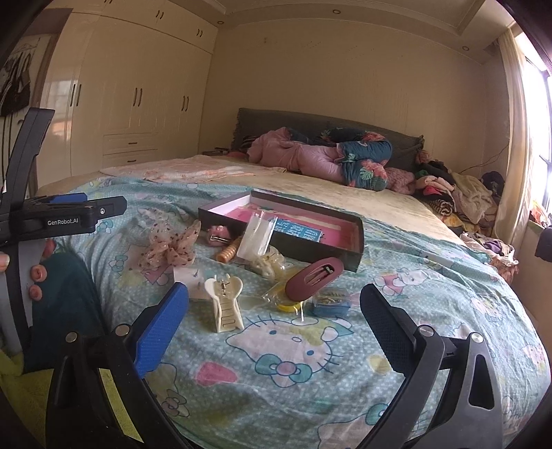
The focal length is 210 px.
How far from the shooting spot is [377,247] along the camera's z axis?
1.377 feet

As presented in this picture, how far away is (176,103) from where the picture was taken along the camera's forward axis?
7.314ft

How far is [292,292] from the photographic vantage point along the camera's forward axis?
9.03 inches

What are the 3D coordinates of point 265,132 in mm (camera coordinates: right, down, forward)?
(-102, -1082, 2263)

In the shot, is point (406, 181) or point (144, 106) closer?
point (406, 181)

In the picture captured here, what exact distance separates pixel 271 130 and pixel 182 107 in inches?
52.31

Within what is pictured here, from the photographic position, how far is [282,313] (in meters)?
0.224

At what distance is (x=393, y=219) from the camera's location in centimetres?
71.5

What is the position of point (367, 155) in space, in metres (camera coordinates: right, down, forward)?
(0.660, -0.502, 1.340)

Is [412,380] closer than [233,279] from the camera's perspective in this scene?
Yes

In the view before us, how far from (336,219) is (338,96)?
221.3 centimetres

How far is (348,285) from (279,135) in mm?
2044

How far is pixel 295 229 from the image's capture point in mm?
450

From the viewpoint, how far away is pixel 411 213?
0.877m

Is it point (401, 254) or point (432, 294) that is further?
point (401, 254)

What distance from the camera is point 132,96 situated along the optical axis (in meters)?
1.615

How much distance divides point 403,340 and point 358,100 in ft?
8.489
